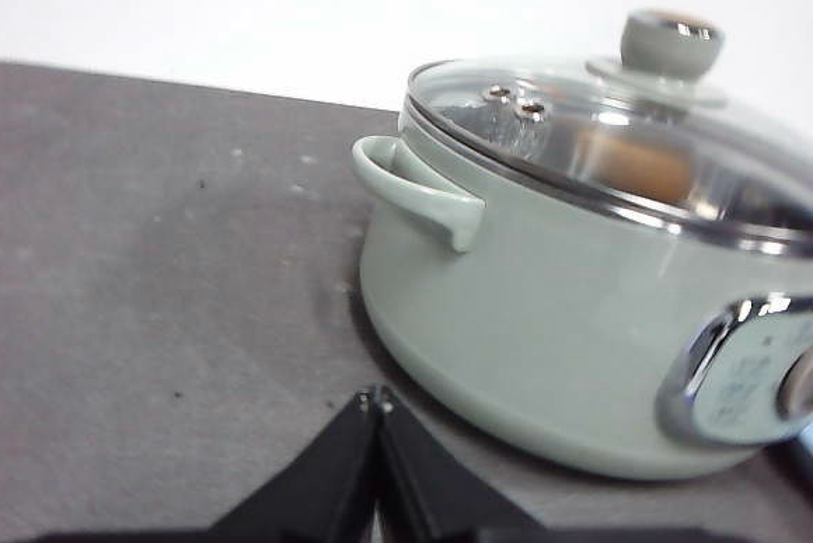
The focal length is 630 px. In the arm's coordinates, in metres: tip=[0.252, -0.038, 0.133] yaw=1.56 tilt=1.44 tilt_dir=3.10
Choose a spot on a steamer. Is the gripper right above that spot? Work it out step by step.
Steamer: pixel (575, 320)
Going straight down, the gripper lands: below the image
Offset right in the image: about 0.085 m
Offset up in the image: about 0.104 m
Image right, in the arm's axes = (cos(yaw), sin(yaw)) = (cos(1.56), sin(1.56)) = (0.011, 1.000)
Image up, in the arm's axes = (-sin(yaw), cos(yaw)) = (-1.000, 0.011)
Move = offset right * image right + offset up * image up = 0.085 * (0.011, 1.000) + 0.104 * (-1.000, 0.011) = (-0.103, 0.086) m
New position = tip + move = (0.252, -0.038) + (-0.103, 0.086) = (0.149, 0.048) m
Distance to move = sqrt((-0.103)^2 + 0.086^2) = 0.134 m
Lined up (within 0.02 m)? 0.134 >= 0.02, so no
